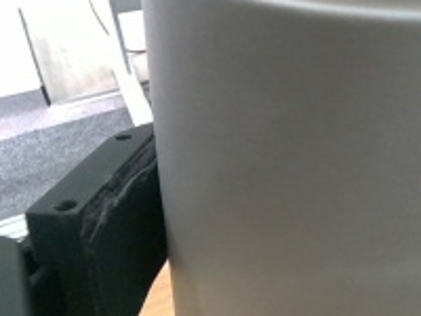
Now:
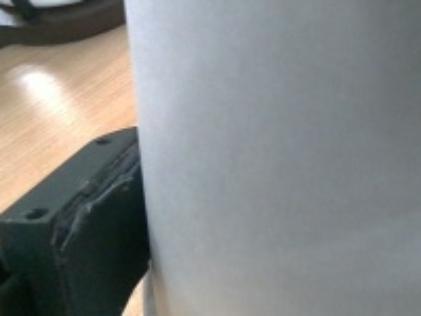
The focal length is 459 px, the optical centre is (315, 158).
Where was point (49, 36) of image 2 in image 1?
out of view
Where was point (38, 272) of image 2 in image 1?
on the gripper
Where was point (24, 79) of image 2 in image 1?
out of view
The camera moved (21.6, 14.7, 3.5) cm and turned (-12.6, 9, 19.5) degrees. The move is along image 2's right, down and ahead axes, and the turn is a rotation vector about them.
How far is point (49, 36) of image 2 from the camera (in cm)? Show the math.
Same point in image 1: out of view, so can't triangulate
Estimated depth ≈ 20.9 cm
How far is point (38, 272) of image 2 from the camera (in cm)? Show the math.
Same point in image 1: it moves with the camera, so can't triangulate
Estimated depth ≈ 6.6 cm
